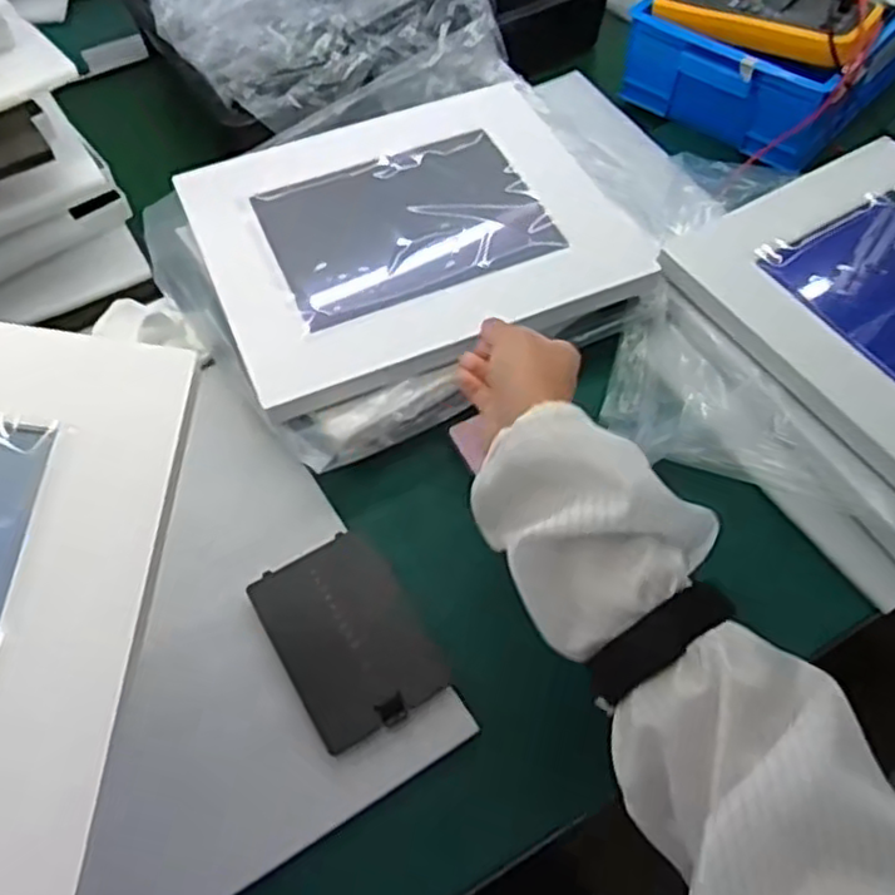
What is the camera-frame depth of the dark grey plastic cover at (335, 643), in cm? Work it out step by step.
Edge pixels: (307, 553), (396, 724)
True span parallel to the image plane ≈ 11.8 cm
Span in pixels = sqrt((396 - 307)^2 + (724 - 553)^2) = 193 px
Focal length ≈ 810 px
Distance = focal length * true span / span in pixels = 810 * 11.8 / 193 = 49.5 cm
